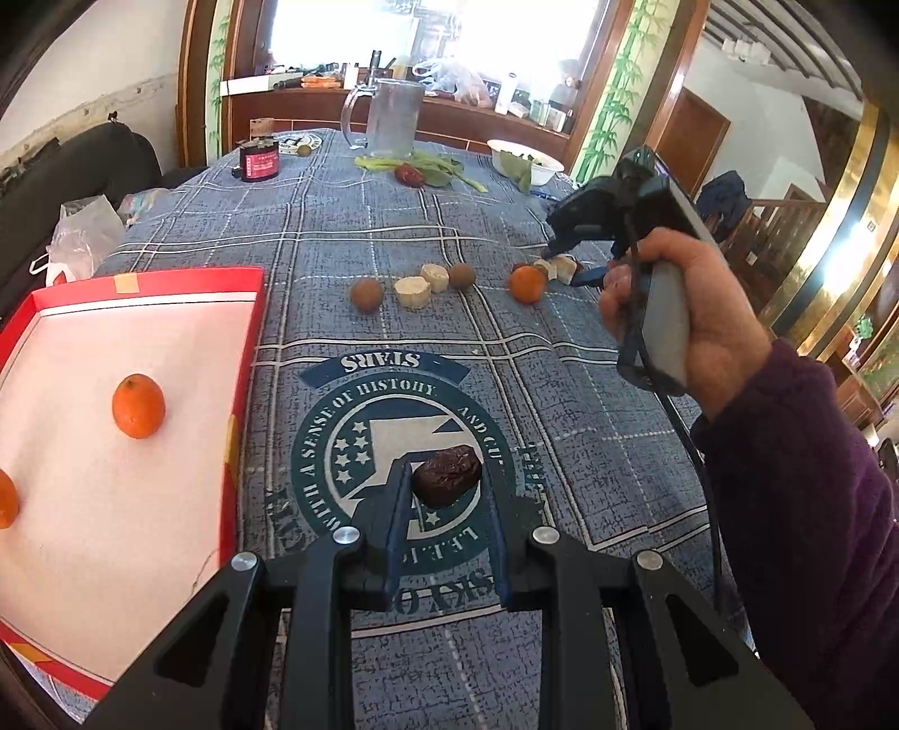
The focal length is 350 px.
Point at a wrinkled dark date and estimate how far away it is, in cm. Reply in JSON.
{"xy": [447, 476], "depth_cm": 11.9}
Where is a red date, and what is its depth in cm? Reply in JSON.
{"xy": [411, 176], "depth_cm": 41.0}
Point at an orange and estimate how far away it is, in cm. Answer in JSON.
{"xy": [529, 284], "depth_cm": 28.1}
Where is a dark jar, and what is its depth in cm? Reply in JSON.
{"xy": [259, 160], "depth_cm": 34.7}
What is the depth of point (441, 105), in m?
0.780
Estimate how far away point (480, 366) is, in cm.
23.3
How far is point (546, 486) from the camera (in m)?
0.183
